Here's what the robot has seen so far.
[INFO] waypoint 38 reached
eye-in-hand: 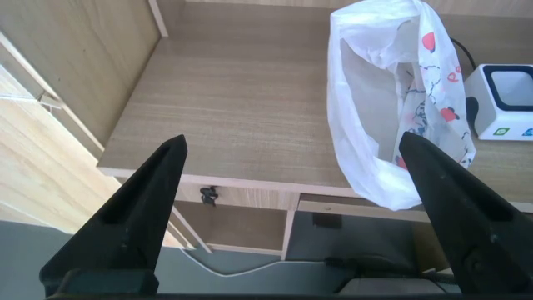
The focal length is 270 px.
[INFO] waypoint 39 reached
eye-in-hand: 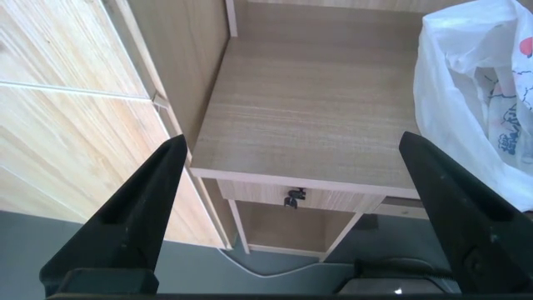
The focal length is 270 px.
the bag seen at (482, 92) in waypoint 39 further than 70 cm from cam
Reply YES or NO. NO
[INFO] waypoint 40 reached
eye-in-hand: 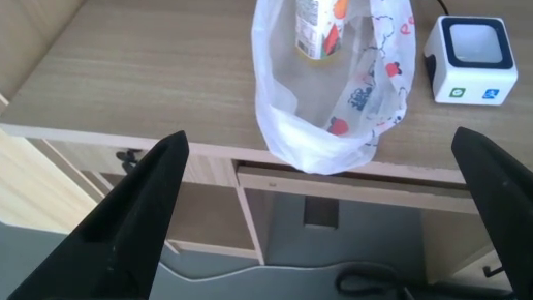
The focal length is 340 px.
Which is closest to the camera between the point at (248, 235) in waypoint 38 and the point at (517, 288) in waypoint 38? the point at (517, 288) in waypoint 38
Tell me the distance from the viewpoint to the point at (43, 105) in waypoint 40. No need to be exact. around 49 cm
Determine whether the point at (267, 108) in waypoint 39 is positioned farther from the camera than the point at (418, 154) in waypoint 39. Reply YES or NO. YES
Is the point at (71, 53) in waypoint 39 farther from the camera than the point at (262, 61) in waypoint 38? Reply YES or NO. NO
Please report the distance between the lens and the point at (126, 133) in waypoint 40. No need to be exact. around 45 cm
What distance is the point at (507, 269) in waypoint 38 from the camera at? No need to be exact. around 7 cm
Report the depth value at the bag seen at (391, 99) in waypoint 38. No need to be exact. around 48 cm
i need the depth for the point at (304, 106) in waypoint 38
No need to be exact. around 47 cm
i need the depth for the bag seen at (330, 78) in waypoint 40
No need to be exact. around 48 cm
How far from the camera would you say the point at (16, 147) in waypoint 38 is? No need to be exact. around 45 cm
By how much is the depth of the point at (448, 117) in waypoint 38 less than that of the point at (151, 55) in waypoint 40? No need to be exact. 13 cm
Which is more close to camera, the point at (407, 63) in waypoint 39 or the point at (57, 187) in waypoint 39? the point at (407, 63) in waypoint 39
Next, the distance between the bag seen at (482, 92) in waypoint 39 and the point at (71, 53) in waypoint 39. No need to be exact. around 62 cm
